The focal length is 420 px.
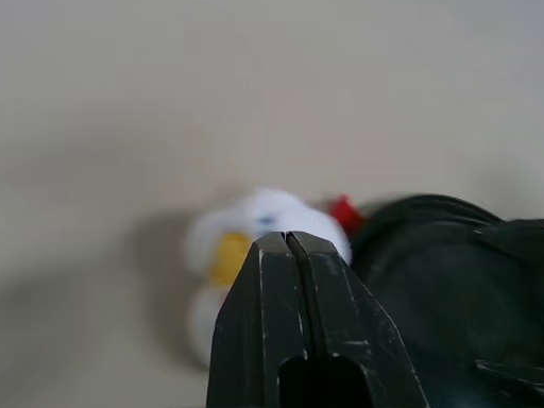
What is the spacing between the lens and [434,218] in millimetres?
212

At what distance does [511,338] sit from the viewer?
19.2cm

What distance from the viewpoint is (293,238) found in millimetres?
87

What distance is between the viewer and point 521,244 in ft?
0.692

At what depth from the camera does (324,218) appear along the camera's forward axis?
6.60 inches

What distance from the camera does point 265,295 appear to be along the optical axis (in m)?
0.067

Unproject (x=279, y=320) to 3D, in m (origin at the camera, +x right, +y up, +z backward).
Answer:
(0.001, -0.018, -0.063)

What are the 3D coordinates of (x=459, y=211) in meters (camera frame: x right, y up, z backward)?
(0.099, -0.004, -0.223)

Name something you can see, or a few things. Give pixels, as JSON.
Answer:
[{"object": "plush charm", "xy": [242, 245]}]

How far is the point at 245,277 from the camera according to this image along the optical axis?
73 mm

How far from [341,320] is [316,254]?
0.016 m

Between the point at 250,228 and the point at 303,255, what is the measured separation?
0.074 meters

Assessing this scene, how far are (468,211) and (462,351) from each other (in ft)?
0.250

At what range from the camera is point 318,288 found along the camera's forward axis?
6.8 cm

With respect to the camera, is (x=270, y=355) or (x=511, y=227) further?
(x=511, y=227)

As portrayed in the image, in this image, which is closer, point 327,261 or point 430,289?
point 327,261

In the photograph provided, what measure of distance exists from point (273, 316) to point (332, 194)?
161mm
